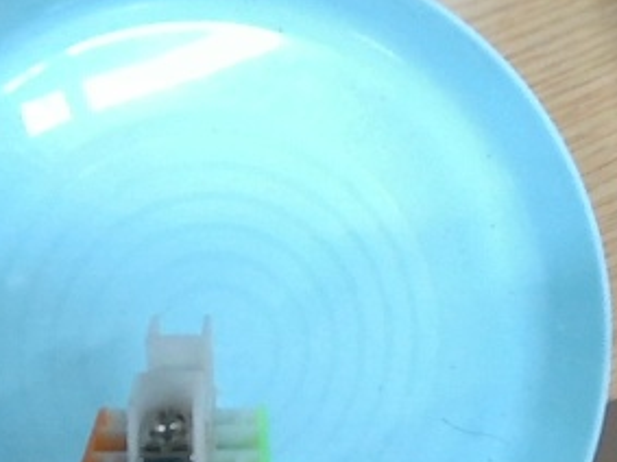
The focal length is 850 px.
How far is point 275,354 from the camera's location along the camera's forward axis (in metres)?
0.20

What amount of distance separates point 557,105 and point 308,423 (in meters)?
0.11

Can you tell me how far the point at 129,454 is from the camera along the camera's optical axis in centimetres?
12.1

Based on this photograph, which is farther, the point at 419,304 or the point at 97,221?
the point at 419,304

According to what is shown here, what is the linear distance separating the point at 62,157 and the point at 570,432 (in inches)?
5.50

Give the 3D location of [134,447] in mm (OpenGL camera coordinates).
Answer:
(-25, -32, -122)

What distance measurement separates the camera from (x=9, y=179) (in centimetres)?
18.3

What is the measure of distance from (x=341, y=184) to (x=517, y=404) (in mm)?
73

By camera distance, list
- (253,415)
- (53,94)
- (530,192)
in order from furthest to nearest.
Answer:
(530,192) → (53,94) → (253,415)

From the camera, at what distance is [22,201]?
0.18 meters

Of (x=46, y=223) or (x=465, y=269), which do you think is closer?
(x=46, y=223)

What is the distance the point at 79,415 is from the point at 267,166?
72 mm

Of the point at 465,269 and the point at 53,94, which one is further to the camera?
the point at 465,269

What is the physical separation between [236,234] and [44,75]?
0.06 metres

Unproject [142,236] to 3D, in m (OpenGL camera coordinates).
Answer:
(-0.038, -0.001, -0.192)

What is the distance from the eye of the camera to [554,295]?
8.44 inches

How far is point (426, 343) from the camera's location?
21.3 centimetres

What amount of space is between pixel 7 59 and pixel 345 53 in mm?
76

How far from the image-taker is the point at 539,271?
214 millimetres

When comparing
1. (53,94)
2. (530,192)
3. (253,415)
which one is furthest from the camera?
(530,192)

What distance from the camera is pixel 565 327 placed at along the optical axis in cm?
21.5

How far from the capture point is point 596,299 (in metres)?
0.21

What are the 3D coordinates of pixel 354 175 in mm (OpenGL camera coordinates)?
(11, 13, -203)
